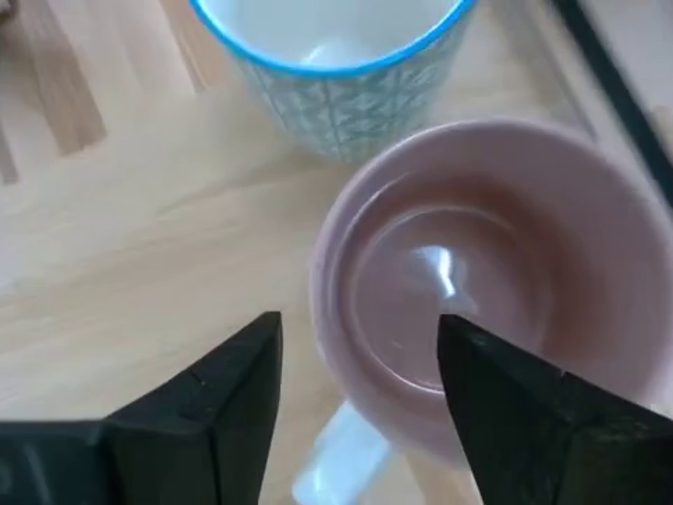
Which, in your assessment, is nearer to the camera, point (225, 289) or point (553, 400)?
point (553, 400)

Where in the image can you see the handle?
[335,463]

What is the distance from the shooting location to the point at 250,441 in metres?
0.074

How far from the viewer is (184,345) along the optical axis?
0.215 m

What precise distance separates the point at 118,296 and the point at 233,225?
0.219ft

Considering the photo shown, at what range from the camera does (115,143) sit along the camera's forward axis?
0.230 m

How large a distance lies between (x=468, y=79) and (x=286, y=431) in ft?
0.616

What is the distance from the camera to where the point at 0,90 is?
0.278 meters

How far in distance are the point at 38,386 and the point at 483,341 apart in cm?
22.2

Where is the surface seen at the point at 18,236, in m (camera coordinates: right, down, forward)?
(-0.163, -0.008, 0.226)

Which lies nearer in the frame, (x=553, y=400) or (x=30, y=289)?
(x=553, y=400)

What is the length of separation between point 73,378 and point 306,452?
118 mm

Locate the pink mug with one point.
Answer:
[498,293]

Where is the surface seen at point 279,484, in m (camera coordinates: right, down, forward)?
(-0.026, 0.105, 0.204)

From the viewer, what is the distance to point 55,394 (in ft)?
0.707

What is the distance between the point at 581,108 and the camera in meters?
0.220

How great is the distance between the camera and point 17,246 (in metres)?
0.226

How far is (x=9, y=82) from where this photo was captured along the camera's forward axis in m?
0.278

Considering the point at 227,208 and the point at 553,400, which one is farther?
the point at 227,208
